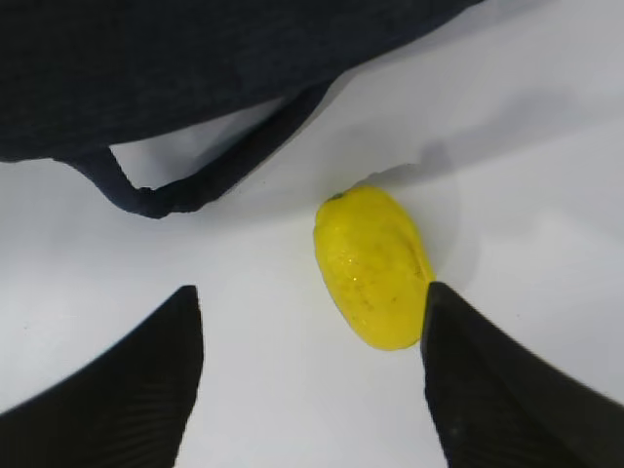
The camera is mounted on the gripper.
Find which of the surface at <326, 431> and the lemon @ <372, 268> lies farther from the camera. surface at <326, 431>
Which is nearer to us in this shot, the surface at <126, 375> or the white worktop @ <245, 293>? surface at <126, 375>
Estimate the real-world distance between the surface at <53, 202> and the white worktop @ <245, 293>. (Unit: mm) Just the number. 107
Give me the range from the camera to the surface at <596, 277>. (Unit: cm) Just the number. 23.4
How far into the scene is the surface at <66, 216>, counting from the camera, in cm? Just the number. 24.4
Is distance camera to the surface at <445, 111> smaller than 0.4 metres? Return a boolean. true
